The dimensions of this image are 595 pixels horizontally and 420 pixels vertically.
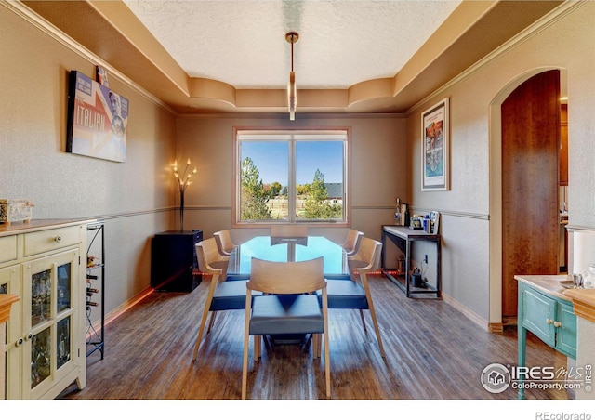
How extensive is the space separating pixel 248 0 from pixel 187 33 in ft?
2.67

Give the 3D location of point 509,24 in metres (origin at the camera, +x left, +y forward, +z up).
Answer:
(-1.60, 2.19, 1.40)

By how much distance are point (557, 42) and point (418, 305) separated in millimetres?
2691

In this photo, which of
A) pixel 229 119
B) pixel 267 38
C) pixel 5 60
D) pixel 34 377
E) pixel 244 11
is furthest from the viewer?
pixel 229 119

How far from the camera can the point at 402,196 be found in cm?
481

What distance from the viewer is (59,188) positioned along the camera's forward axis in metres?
2.32

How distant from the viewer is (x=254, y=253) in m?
2.57

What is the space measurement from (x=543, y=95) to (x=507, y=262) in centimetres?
165

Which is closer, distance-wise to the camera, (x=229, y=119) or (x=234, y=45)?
(x=234, y=45)

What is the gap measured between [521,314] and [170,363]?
2384mm

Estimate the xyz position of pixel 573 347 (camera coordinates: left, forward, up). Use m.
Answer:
(-1.30, 1.38, -0.65)

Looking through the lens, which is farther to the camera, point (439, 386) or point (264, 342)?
point (264, 342)

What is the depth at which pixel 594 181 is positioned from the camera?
1.79 meters

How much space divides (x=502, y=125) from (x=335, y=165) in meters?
2.54

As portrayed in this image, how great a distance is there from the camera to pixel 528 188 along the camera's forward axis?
2.83 meters

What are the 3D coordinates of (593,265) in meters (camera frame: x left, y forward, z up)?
(-1.46, 1.44, -0.27)

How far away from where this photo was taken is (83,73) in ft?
8.28

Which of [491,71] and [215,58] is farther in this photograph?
[215,58]

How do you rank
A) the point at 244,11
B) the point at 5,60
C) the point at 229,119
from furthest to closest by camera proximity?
the point at 229,119 → the point at 244,11 → the point at 5,60

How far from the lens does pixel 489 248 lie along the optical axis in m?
2.75

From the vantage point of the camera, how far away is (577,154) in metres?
1.92

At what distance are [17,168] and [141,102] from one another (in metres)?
1.93

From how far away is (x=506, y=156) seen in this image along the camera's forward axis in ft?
9.21
